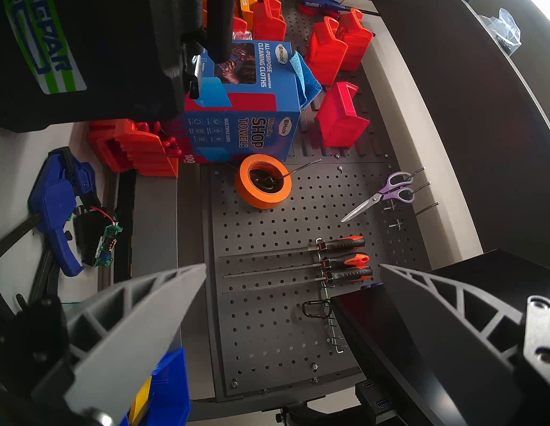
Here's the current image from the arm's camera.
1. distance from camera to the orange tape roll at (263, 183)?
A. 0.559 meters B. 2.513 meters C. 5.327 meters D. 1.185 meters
A
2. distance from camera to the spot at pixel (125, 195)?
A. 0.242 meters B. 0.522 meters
B
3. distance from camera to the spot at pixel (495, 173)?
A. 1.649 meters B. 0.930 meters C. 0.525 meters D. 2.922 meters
C
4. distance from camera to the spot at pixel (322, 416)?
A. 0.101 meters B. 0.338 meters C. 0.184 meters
B
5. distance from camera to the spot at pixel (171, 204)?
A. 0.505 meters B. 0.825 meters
A
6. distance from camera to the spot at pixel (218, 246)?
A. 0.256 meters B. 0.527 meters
B
